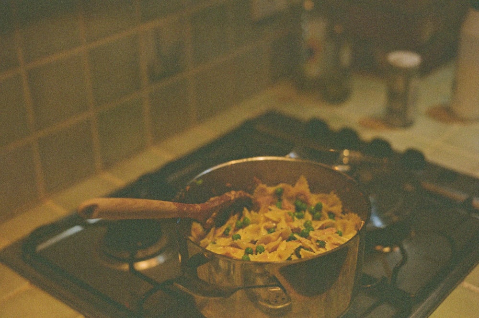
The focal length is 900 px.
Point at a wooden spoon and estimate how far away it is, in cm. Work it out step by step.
Position in the image: (162, 208)
Edge pixels: (77, 211), (249, 204)
Apparent size = sqrt((249 - 77)^2 + (211 - 204)^2) = 172 px
Actual size ≈ 17.8 cm
Distance = focal length * actual size / apparent size = 900 * 17.8 / 172 = 93.1 cm
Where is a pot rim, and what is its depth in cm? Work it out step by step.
Position in the image: (293, 160)
Edge pixels: (179, 219), (370, 212)
Apparent size = sqrt((370 - 179)^2 + (219 - 212)^2) = 191 px
Actual size ≈ 21.6 cm
Distance = focal length * actual size / apparent size = 900 * 21.6 / 191 = 101.8 cm
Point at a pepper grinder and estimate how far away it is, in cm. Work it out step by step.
Position in the image: (402, 87)
Edge pixels: (399, 126), (404, 51)
Apparent size = sqrt((404 - 399)^2 + (126 - 51)^2) = 75 px
Actual size ≈ 11.8 cm
Distance = focal length * actual size / apparent size = 900 * 11.8 / 75 = 141.6 cm
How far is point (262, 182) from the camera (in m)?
1.09
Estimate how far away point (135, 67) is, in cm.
128.2
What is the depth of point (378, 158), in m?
1.21
